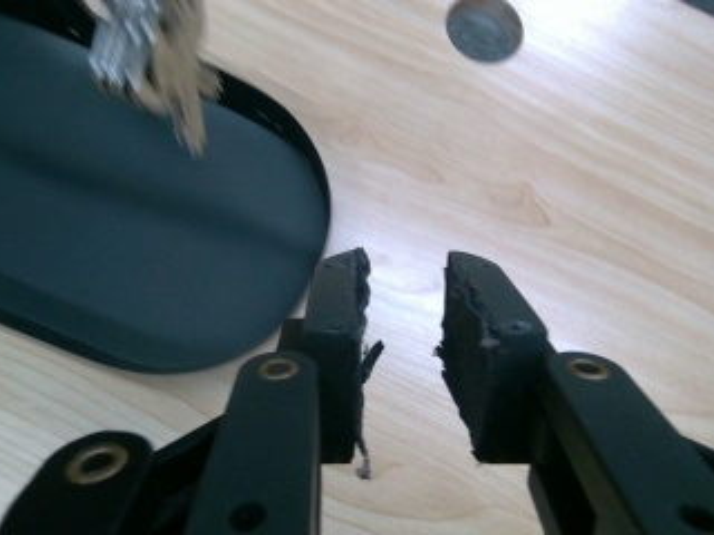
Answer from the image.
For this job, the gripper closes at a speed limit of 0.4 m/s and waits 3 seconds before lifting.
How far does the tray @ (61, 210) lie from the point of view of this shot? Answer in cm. About 25.3 centimetres
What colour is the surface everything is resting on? It is a pale, light-wood beige.
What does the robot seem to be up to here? It seems to be a pick-and-place job, with the open gripper beside a container and a blurry bunch of small pieces over it, though the exact goal isn't clear.
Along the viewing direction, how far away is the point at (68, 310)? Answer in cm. About 24.6 centimetres
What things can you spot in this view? There is a two-jawed gripper, a rounded tray, a blurry cluster of silver and tan pieces, and a wooden surface with a round hole or disc in it.
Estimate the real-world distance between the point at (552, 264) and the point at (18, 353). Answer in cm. About 28.4 centimetres
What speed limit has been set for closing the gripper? 0.4 m/s
